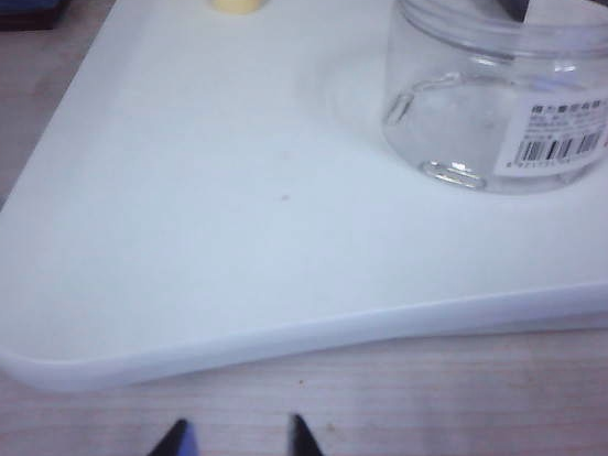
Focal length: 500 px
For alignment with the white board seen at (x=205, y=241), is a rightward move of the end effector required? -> No.
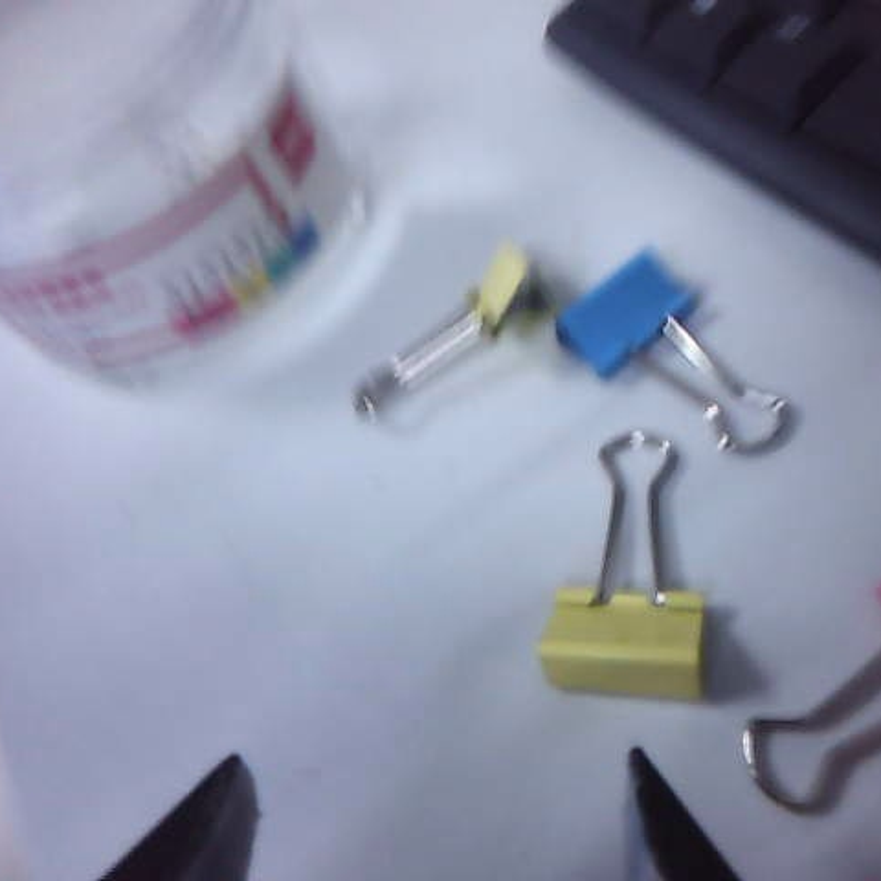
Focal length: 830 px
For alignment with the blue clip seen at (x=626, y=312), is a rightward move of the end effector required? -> Yes.
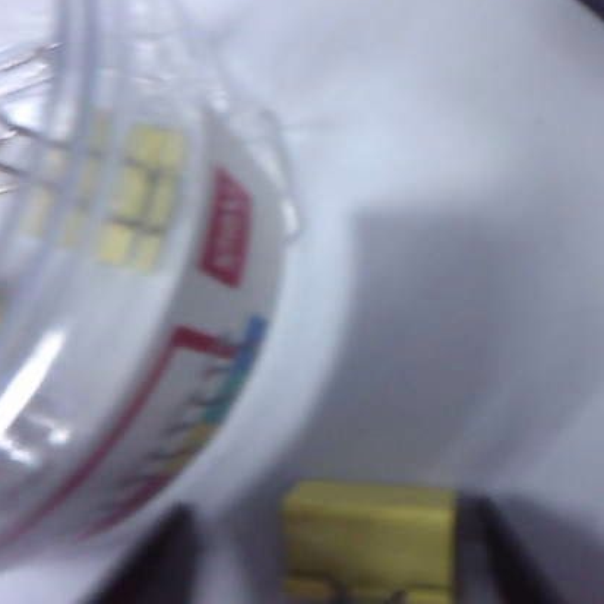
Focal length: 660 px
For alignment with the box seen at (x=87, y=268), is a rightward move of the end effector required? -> No.
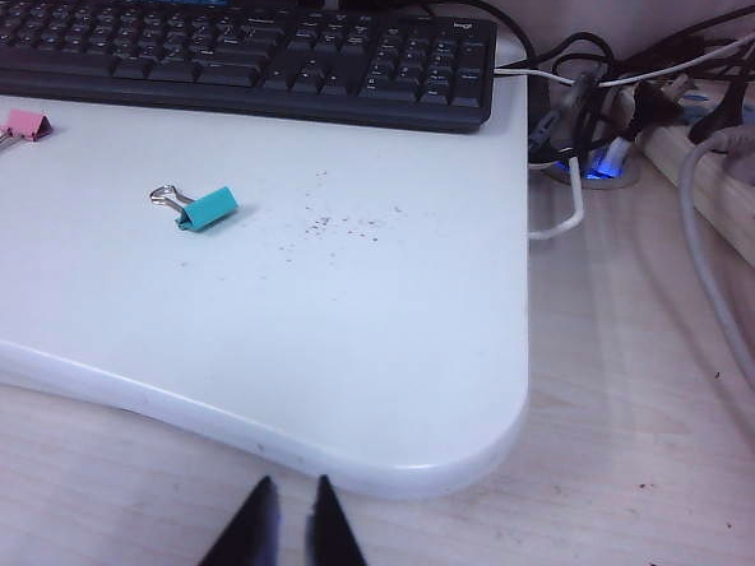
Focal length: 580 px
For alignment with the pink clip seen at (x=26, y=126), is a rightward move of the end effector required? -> No.
